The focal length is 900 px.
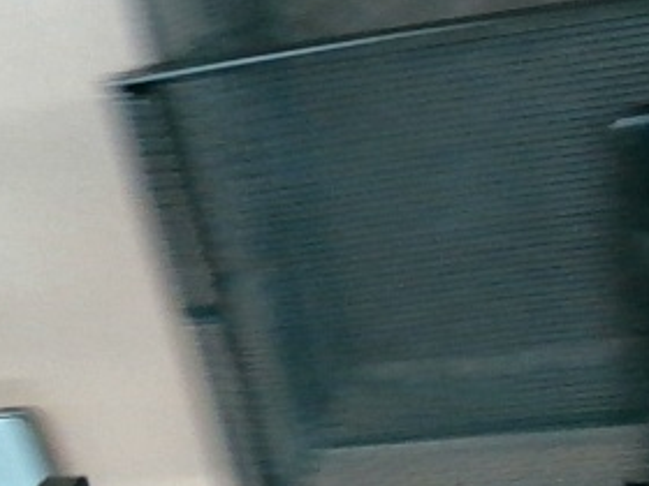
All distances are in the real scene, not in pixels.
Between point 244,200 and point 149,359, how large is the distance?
0.175m

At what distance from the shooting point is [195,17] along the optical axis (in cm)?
32.5

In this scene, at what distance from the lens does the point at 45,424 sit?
1.728ft

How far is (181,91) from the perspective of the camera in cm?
29.2

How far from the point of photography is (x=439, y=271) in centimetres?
44.0

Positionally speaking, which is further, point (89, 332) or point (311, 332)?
point (89, 332)

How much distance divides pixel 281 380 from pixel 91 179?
0.157 m

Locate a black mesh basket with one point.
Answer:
(555, 28)

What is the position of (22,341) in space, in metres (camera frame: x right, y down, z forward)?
(-0.162, 0.052, 0.508)

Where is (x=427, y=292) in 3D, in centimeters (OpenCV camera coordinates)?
(5.2, 2.4, 44.6)

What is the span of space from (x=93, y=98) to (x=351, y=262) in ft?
0.485

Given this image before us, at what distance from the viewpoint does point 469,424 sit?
0.414 meters

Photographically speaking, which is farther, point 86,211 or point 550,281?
point 86,211

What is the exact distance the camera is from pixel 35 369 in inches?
20.18

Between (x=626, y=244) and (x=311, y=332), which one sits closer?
(x=626, y=244)

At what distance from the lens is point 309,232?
0.440 metres

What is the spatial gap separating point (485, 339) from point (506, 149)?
100 mm

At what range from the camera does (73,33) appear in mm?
433
